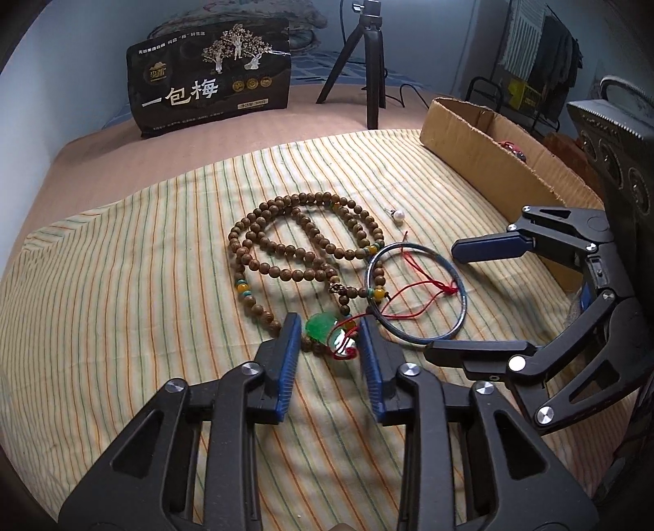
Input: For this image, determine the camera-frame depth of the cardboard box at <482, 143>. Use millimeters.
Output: 190
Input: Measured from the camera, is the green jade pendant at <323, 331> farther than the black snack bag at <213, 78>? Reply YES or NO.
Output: NO
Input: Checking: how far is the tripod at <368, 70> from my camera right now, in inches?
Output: 10.6
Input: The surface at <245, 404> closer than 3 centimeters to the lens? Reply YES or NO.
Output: NO
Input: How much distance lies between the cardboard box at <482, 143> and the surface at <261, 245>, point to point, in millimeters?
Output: 219
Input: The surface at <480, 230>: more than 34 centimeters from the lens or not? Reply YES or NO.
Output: NO
